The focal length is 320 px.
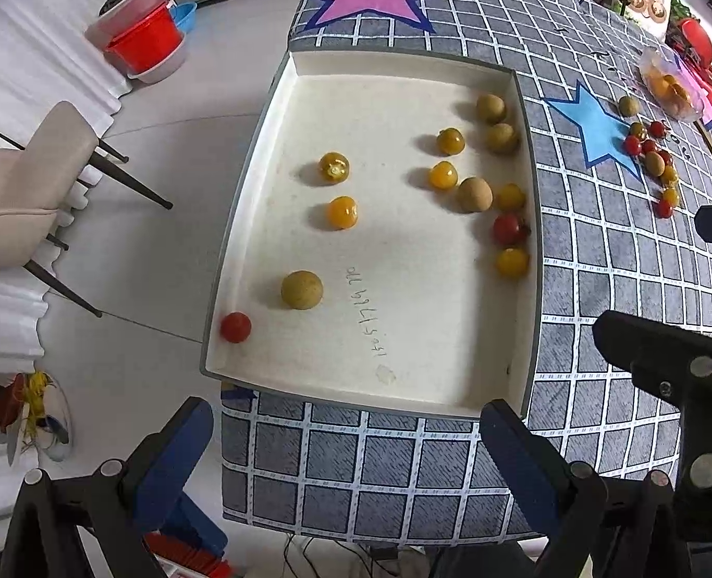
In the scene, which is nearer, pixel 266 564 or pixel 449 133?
pixel 449 133

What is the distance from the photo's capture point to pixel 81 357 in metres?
0.827

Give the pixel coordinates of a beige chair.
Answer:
(8, 202)

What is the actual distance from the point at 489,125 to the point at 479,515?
316 millimetres

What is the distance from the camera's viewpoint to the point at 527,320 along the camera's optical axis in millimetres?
191

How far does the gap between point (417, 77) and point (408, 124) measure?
0.217 feet

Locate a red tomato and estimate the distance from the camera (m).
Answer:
(236, 327), 0.207 m

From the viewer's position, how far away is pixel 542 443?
0.071 meters

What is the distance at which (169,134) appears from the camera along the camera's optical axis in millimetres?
963

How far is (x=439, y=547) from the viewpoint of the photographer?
178 mm

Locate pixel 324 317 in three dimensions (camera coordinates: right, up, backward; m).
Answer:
(-0.021, -0.020, -0.217)

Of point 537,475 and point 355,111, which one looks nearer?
point 537,475

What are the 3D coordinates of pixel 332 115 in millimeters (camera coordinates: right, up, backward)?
(-19, 152, -252)

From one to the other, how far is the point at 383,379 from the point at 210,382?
0.728 m

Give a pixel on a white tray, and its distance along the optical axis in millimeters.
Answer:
(258, 171), 233 millimeters

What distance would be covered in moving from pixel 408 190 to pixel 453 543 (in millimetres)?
270

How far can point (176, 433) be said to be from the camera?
2.93 inches

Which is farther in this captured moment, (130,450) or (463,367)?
(130,450)

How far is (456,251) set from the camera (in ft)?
0.719

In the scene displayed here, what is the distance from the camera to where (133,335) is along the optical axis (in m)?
0.824
